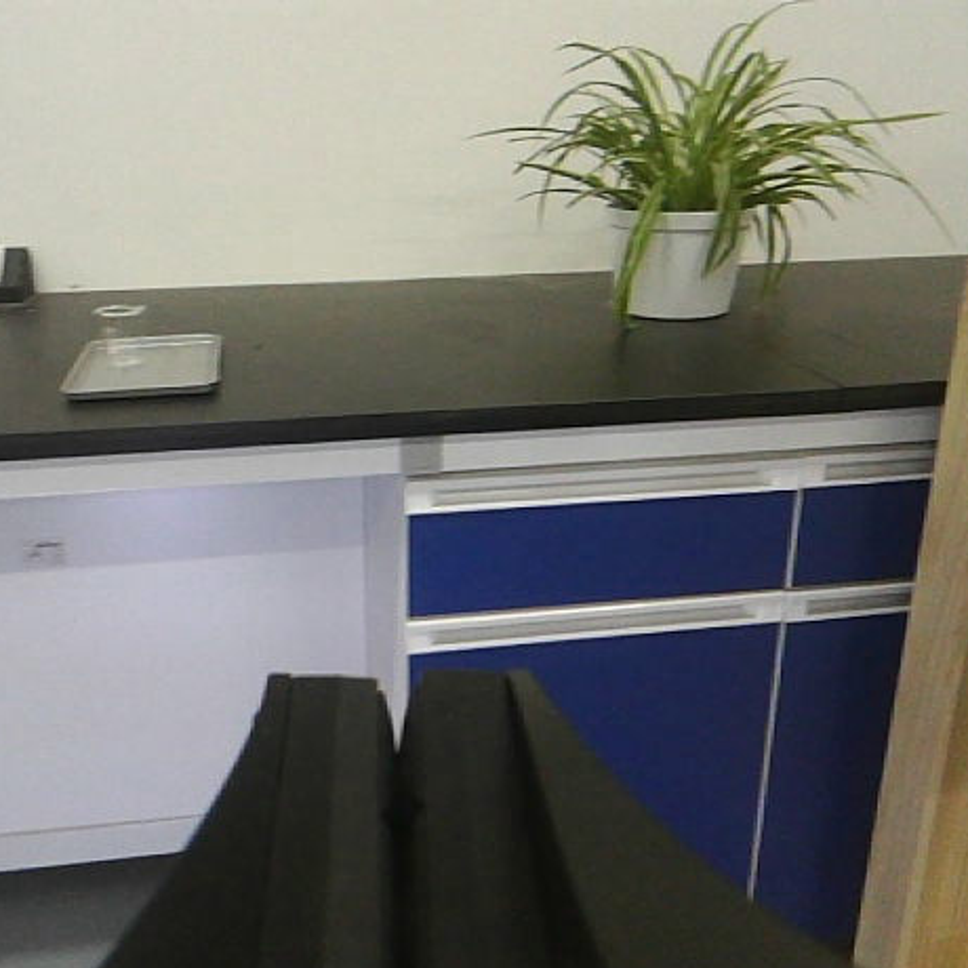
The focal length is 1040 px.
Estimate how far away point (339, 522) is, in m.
1.37
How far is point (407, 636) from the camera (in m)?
1.04
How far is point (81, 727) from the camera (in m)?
1.41
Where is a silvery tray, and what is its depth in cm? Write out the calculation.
Location: (129, 367)
Edges: (71, 371), (220, 361)
Size in pixels = √((220 - 71)² + (371 - 361)²) = 149 px
Actual size ≈ 15.0 cm
Distance from the camera = focal length × actual size / size in pixels = 1040 × 15.0 / 149 = 104.7 cm
